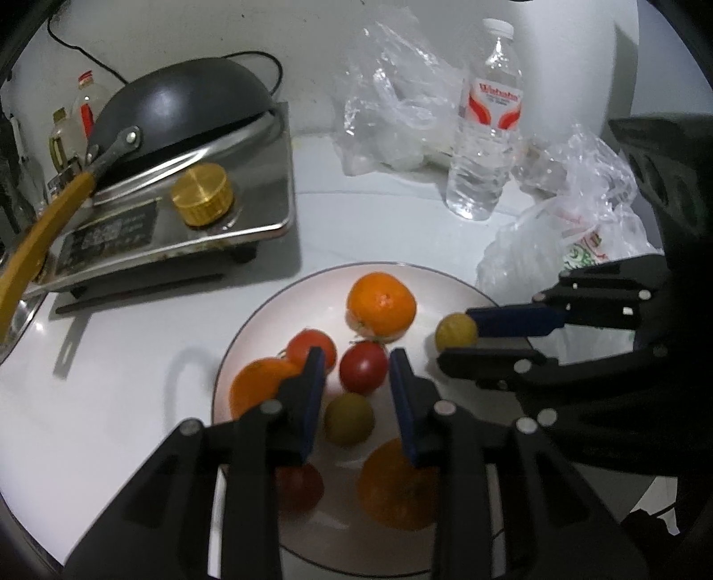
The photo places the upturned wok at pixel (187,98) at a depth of 8.0 in.
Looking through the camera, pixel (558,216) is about 9.1 in away.
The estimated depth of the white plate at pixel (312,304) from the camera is 6.7 in.
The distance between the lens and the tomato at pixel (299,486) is 3.5 in.
